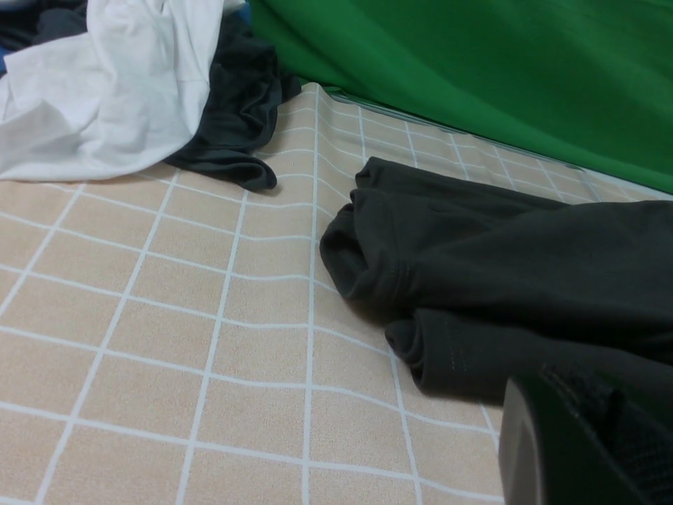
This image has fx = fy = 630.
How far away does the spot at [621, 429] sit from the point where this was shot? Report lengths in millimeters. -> It's roughly 96 mm from the lens.
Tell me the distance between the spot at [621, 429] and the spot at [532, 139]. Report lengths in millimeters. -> Close to 612 mm.
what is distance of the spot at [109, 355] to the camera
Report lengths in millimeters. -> Looks like 281 mm.
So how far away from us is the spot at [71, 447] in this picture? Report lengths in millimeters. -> The camera is 238 mm from the spot at [71, 447].
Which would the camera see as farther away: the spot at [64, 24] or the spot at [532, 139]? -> The spot at [532, 139], it's more distant.
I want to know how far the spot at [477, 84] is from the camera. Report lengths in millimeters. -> Maybe 650 mm.
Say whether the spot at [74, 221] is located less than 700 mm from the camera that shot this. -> yes
